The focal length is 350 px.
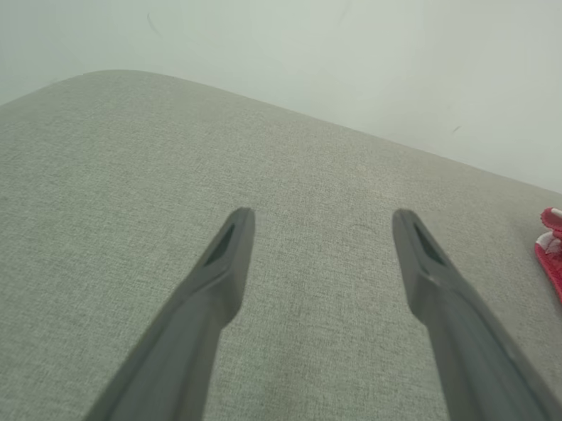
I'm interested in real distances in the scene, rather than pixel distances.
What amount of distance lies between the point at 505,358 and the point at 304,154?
1.020ft

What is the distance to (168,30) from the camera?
0.617 m

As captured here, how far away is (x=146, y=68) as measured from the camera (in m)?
0.659

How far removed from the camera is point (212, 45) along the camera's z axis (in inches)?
24.36

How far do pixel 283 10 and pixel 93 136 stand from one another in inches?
16.04

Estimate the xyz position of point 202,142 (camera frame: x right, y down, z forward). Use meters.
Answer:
(-0.074, -0.066, 0.339)

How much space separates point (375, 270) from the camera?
248mm

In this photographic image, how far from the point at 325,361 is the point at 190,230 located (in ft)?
0.409

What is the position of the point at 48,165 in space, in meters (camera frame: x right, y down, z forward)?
(-0.178, -0.034, 0.275)

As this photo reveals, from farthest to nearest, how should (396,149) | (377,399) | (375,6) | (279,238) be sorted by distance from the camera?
(375,6)
(396,149)
(279,238)
(377,399)

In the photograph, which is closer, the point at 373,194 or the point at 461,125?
the point at 373,194

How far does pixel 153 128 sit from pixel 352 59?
0.398 meters

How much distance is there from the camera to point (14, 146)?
0.956 ft

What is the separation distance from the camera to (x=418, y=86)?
0.602 m

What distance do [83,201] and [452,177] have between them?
1.247ft

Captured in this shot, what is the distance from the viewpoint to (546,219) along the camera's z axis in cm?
28.8

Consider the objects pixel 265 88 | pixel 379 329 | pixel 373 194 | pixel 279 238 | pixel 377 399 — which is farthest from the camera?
pixel 265 88

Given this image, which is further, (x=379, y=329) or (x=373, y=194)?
(x=373, y=194)

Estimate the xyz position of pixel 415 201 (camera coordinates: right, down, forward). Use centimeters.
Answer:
(13.2, -0.9, 32.7)

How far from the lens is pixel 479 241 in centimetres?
29.8

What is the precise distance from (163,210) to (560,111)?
0.705m

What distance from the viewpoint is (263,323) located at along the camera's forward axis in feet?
0.671

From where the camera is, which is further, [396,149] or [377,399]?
[396,149]
